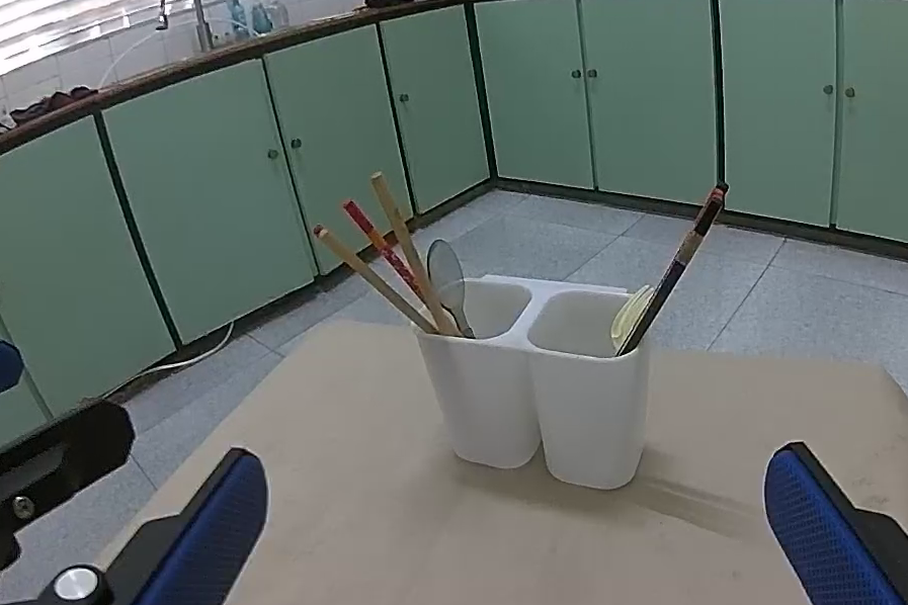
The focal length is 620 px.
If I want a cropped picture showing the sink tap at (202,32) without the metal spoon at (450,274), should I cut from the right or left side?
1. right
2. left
1

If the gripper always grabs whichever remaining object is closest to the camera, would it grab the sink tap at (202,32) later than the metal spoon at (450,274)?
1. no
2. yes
2

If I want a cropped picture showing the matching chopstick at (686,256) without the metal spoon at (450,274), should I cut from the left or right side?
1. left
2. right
1

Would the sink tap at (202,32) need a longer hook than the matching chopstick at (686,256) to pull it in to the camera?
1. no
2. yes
2

